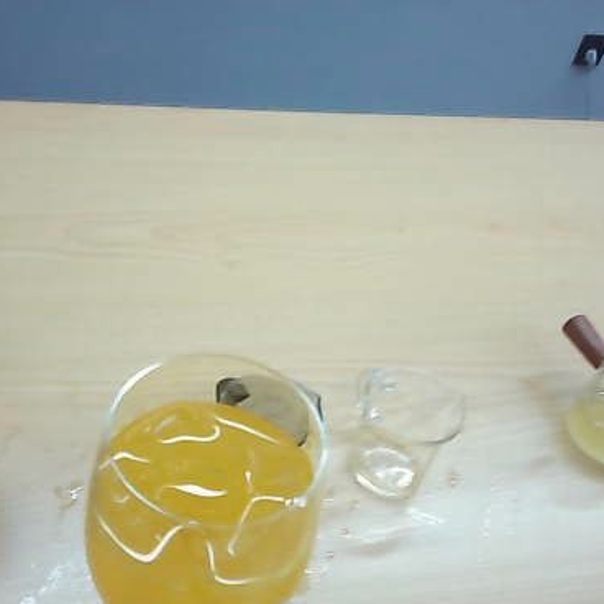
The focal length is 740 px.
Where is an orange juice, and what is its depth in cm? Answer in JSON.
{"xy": [202, 521], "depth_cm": 22.3}
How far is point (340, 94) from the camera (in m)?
1.966
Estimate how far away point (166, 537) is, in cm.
21.3
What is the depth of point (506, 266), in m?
0.649
